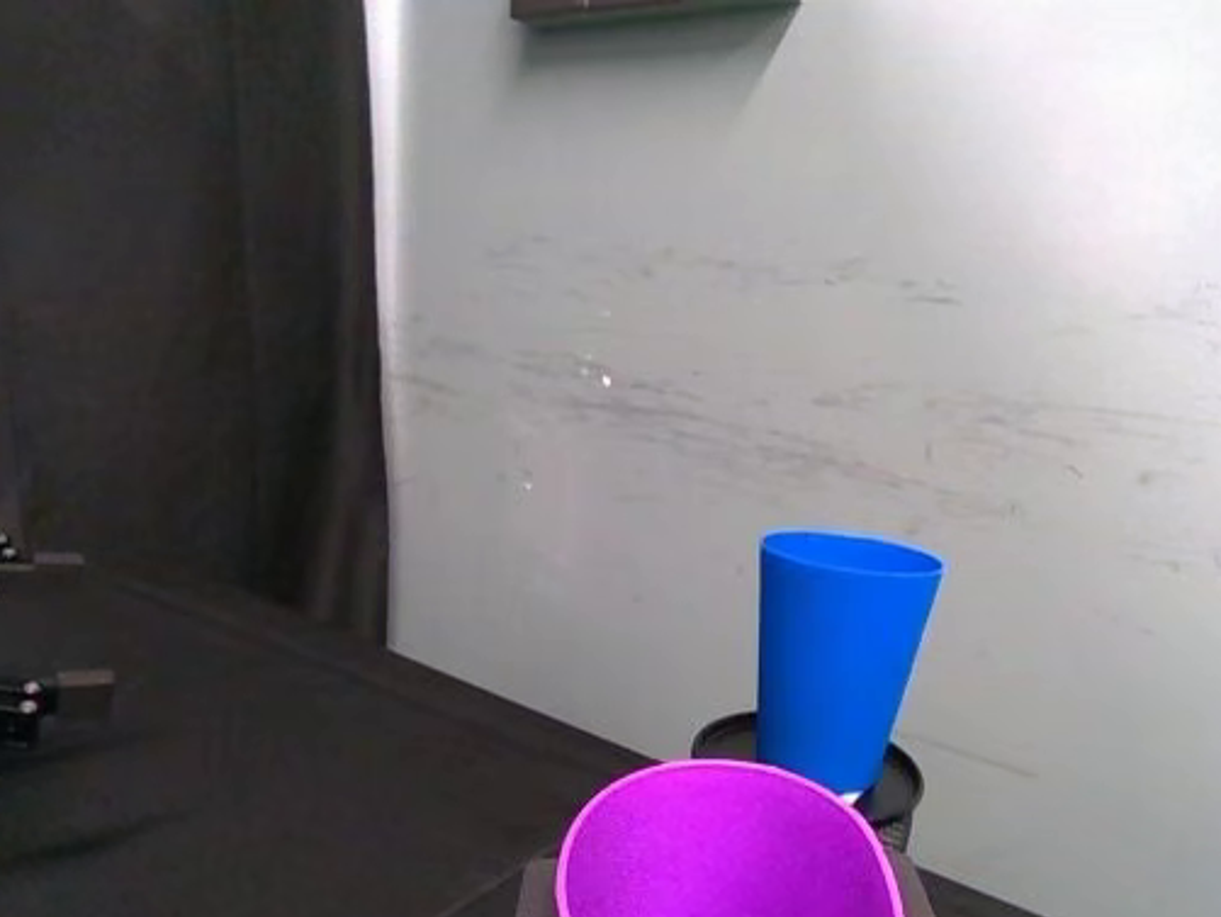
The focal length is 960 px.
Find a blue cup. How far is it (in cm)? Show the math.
Position in the image: (847, 602)
Edges: (759, 633), (907, 680)
Apparent span = √((907 − 759)² + (680 − 633)²) = 155 px
Real span ≈ 5.2 cm
Distance from the camera = focal length × real span ÷ apparent span = 960 × 5.2 ÷ 155 = 32.2 cm
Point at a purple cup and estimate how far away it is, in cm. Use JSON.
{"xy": [728, 898], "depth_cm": 16.9}
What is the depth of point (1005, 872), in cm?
73.9
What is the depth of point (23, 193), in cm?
75.0
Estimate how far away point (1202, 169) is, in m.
0.58
